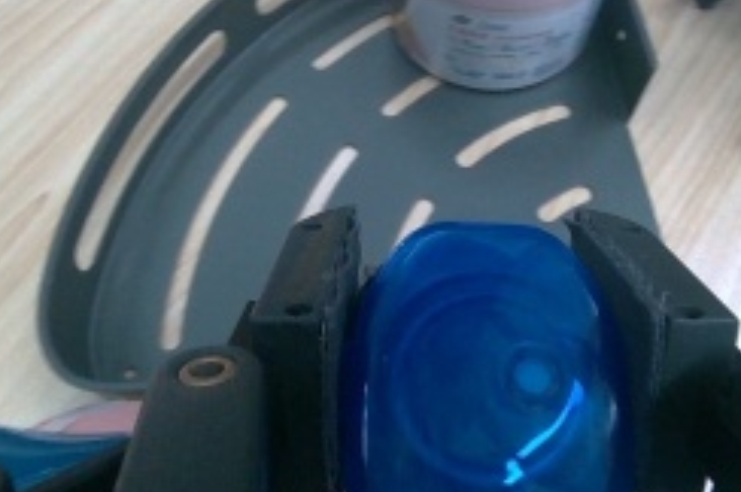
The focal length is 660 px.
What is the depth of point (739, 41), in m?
0.305
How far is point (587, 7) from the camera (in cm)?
25.9
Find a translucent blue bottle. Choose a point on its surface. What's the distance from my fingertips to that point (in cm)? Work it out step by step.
Where the fingertips would meet: pixel (460, 287), depth ≈ 11.4 cm
Translucent blue bottle: pixel (487, 447), depth ≈ 7.9 cm
Forward = object depth − fingertip depth = 7.9 − 11.4 = -3.5 cm
Right of the fingertips ≈ 0.0 cm
Down from the fingertips ≈ 1.7 cm
Straight-line distance = √(forward² + right² + down²) = √((-3.5)² + 0.0² + 1.7²) = 3.9 cm
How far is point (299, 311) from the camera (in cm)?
7.8
